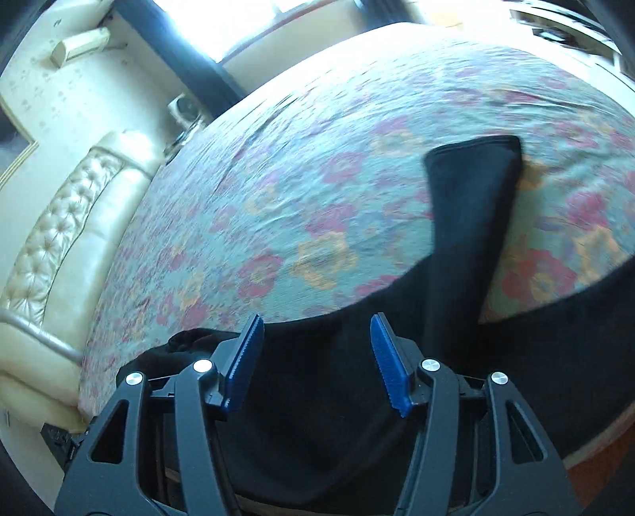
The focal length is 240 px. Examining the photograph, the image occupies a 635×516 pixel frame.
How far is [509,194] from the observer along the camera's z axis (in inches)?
6.83

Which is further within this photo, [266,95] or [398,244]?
[266,95]

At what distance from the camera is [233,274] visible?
13.28 inches

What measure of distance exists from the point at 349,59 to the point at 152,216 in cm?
104.0

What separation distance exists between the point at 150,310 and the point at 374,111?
627mm

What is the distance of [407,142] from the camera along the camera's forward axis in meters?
0.30

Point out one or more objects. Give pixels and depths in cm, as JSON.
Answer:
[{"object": "floral bedspread", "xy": [318, 179], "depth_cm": 35.5}]

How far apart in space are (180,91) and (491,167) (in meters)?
3.50

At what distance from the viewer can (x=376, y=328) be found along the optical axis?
0.325ft

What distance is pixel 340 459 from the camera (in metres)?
0.14

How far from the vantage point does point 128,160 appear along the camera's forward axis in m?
1.22

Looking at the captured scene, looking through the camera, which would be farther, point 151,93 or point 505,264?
point 151,93

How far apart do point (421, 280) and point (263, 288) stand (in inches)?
7.34

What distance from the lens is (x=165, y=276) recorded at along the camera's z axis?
18.87 inches

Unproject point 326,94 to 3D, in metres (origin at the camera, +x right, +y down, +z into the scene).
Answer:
(0.020, -0.445, 0.567)

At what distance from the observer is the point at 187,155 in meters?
1.18

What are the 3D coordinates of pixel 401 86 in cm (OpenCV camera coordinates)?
(17.5, -35.9, 40.3)

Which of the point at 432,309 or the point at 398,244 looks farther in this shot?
the point at 398,244
